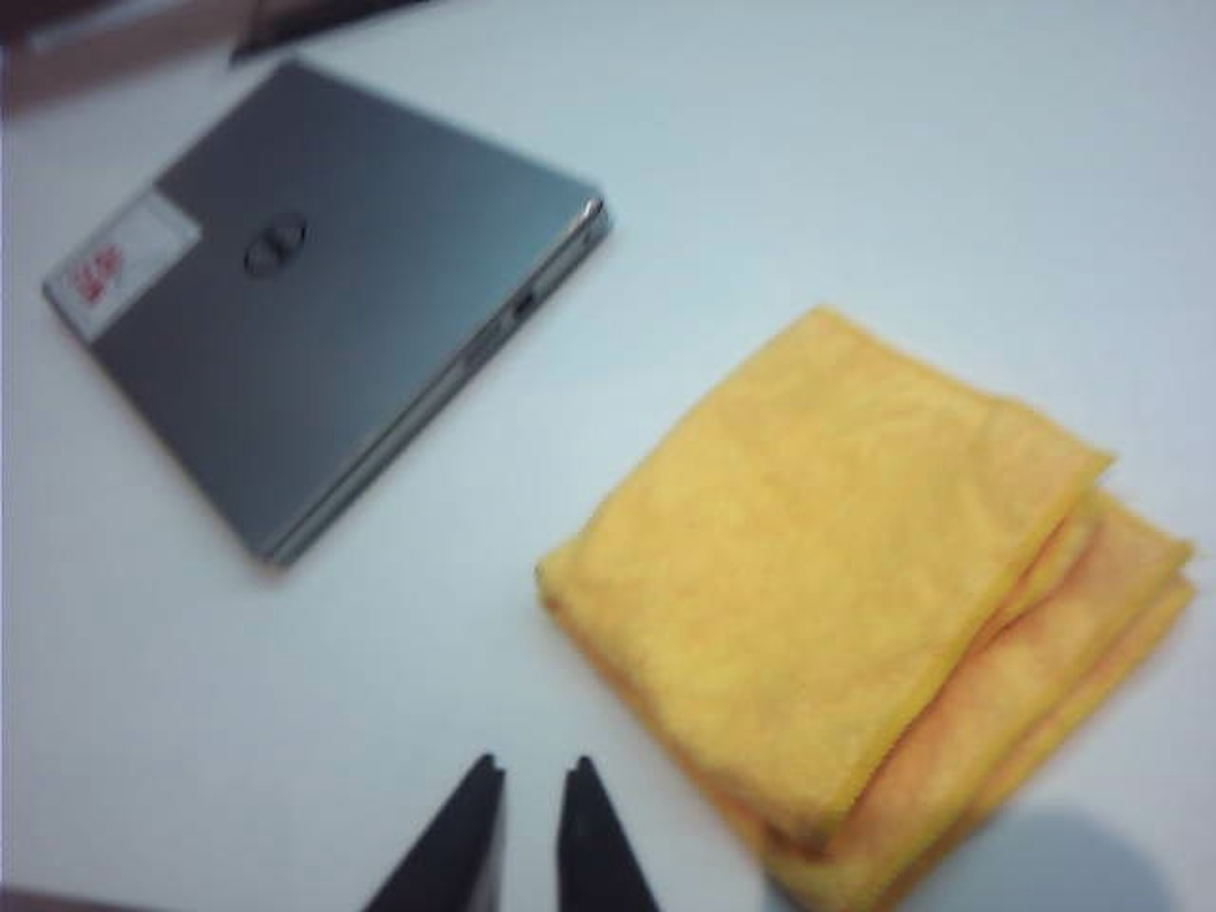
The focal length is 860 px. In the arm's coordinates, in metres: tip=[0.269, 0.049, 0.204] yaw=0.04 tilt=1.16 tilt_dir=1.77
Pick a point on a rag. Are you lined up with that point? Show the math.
Rag: at (865, 610)
Spot straight below the gripper: below the picture
Gap right in the picture ≈ 0.027 m
Gap up in the picture ≈ 0.084 m
Picture right, in the arm's axes = (cos(yaw), sin(yaw)) = (cos(0.04), sin(0.04)) = (0.999, 0.040)
Picture up, in the arm's axes = (-sin(yaw), cos(yaw)) = (-0.040, 0.999)
Move = gap right × picture right + gap up × picture up = 0.027 × (0.999, 0.040) + 0.084 × (-0.040, 0.999) = (0.024, 0.085) m
Goal = tip + move = (0.269, 0.049) + (0.024, 0.085) = (0.293, 0.134) m
Distance to move = √(0.024² + 0.085²) = 0.088 m
Lined up (within 0.02 m)? 0.088 ≥ 0.02, so no
